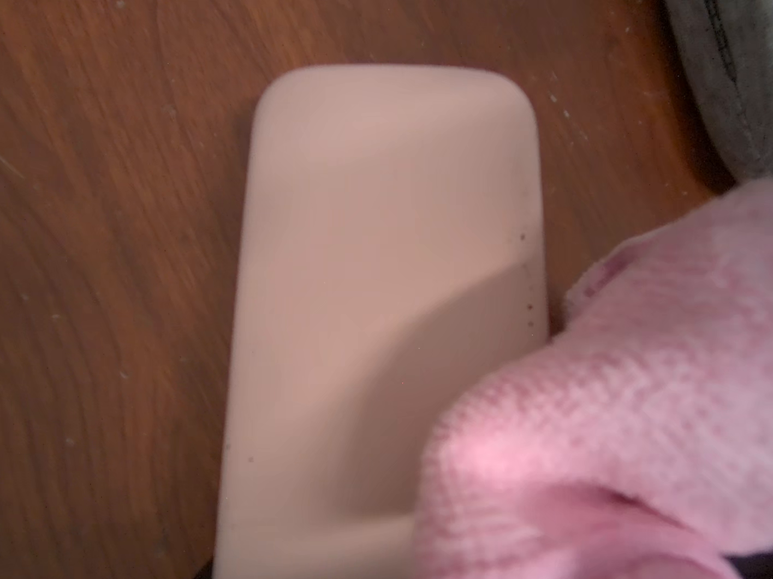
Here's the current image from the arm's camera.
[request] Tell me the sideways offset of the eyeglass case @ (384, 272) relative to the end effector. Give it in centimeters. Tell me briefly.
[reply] 0.2 cm left.
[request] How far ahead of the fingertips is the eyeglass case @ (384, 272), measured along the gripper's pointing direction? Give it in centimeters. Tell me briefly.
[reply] I'd say 1.8 cm.
